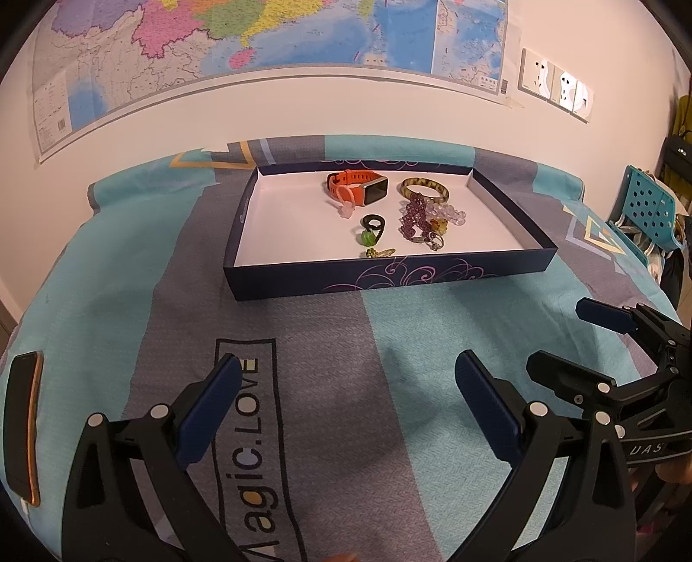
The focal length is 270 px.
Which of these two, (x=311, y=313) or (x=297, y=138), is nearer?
(x=311, y=313)

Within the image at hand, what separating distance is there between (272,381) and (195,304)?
87 millimetres

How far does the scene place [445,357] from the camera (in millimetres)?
158

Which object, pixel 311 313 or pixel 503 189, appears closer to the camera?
pixel 311 313

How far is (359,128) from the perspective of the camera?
0.35 meters

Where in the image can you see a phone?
(20, 426)

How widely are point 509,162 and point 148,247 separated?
0.57m

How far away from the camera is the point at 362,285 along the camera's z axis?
0.627ft

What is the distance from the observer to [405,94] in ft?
1.05

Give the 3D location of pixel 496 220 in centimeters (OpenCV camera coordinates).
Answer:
(18.3, -7.2, 28.3)

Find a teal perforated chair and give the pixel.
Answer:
(648, 211)

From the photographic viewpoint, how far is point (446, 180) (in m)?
0.33

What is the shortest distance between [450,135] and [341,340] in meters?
0.39

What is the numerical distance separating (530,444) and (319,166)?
323 millimetres

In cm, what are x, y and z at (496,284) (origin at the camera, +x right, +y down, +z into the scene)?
(13.1, 0.4, 20.7)

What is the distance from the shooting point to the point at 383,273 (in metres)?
0.18

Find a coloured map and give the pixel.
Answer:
(269, 38)

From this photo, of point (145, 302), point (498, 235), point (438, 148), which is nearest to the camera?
point (145, 302)

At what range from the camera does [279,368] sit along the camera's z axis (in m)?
0.15

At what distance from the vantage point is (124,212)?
0.28m
